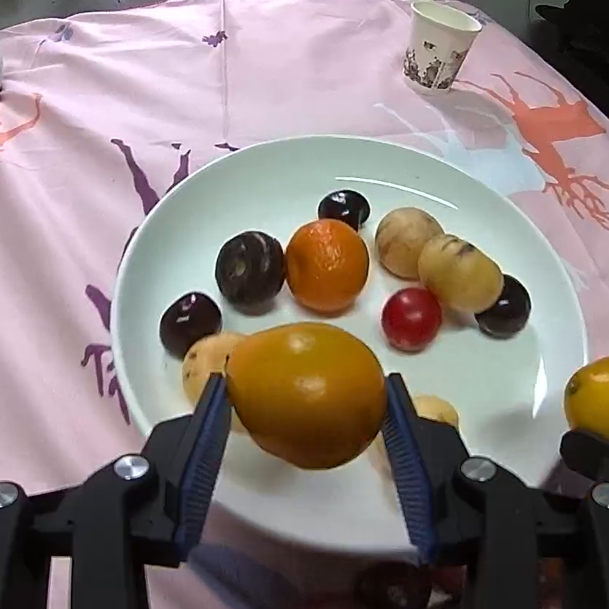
Operator: Suppose the paper cup located at (439, 47) gets towed away from the orange-yellow fruit located at (308, 394). Which side of the paper cup located at (439, 47) is at the back, left or right?
Robot: Left.
Operator: If a photographer sorted just the paper cup located at (439, 47) and the orange-yellow fruit located at (308, 394) into near and far layers, would the paper cup located at (439, 47) go in the foreground or the background?
Robot: The background.
Operator: An arrow drawn on the photo from the paper cup located at (439, 47) to the orange-yellow fruit located at (308, 394) points which way horizontally, left or right?
Robot: Left.
Operator: Suppose a person claims the orange-yellow fruit located at (308, 394) is farther from the lens than the paper cup located at (439, 47). Is that person wrong or right?
Robot: Wrong.
Operator: Sweeping a ruler's edge bottom-to-top across the picture, which object does it meet first, the paper cup located at (439, 47) or the orange-yellow fruit located at (308, 394)?
Robot: The orange-yellow fruit.
